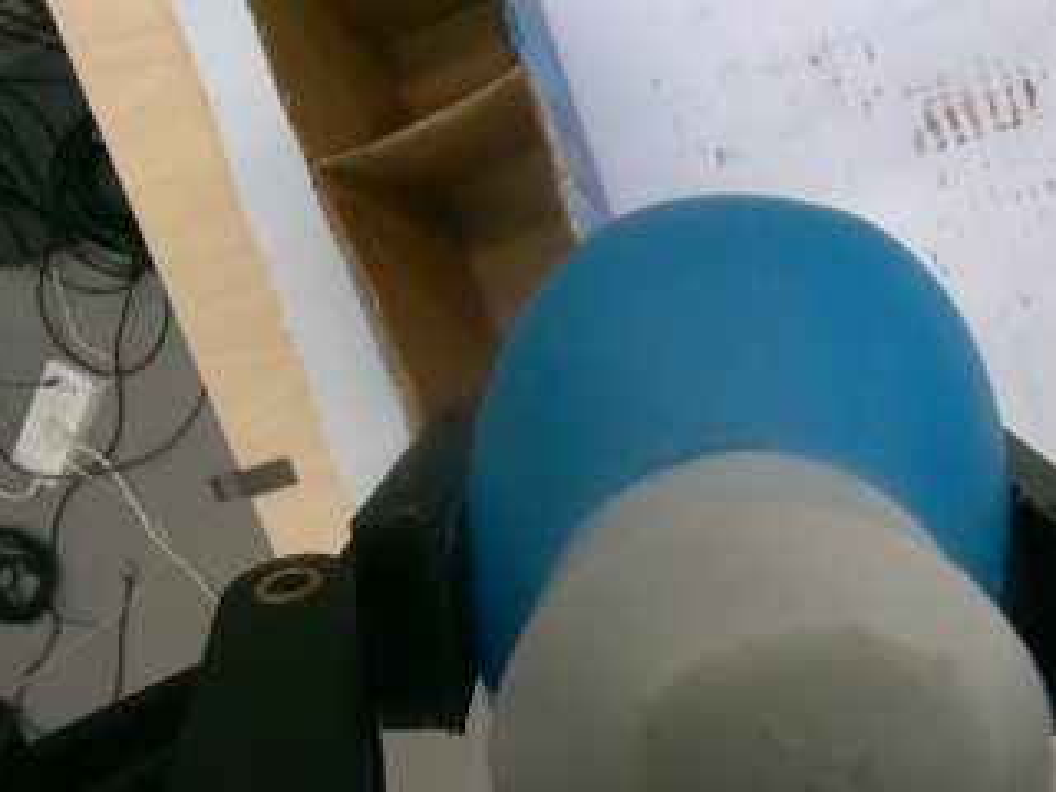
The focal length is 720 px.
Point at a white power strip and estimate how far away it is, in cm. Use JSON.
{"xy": [54, 417], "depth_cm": 122.9}
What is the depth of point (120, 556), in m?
1.28
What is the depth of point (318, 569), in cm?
7.2
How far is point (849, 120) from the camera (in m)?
0.43
